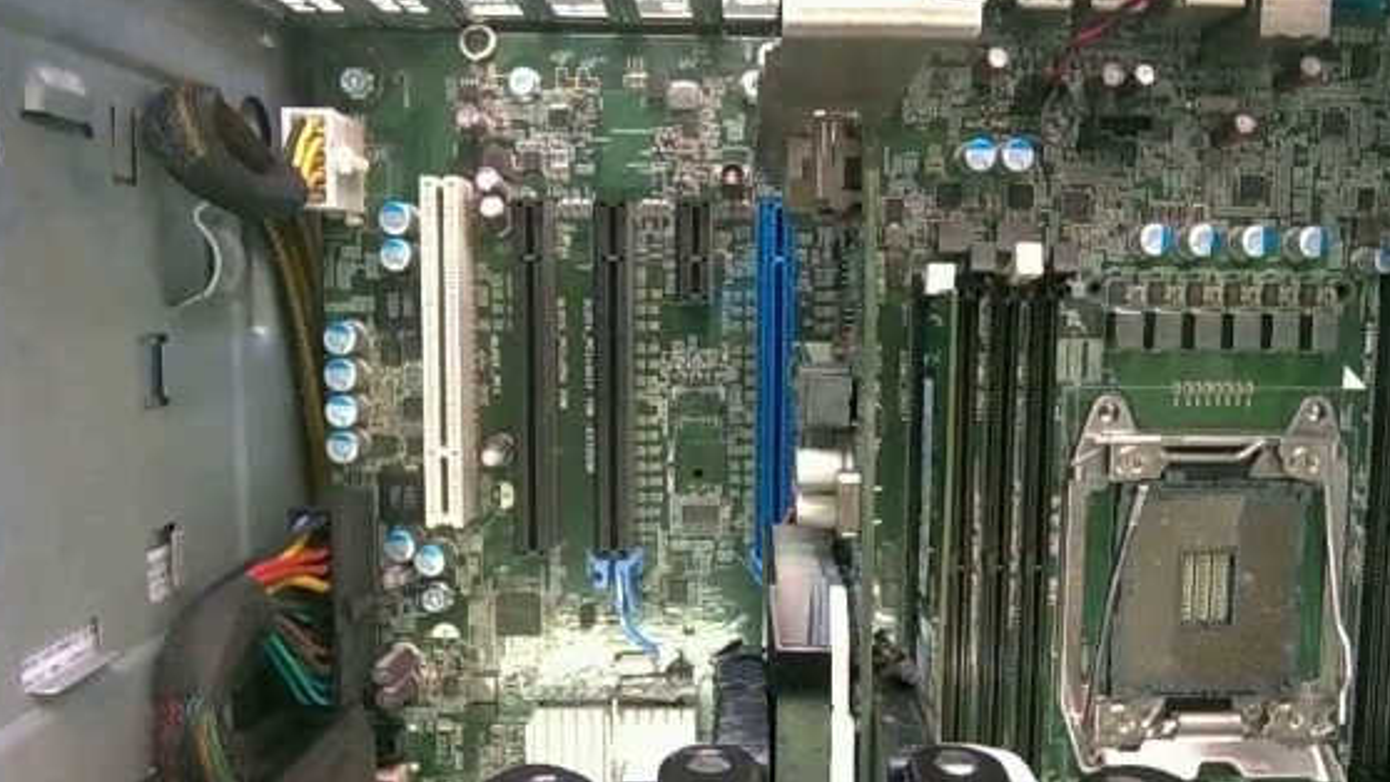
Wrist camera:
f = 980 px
In the real world, how wide is the CPU socket at (1206, 651)?
7.4 centimetres
What depth would a depth sensor at the camera report for the CPU socket at (1206, 651)?
26.0 centimetres
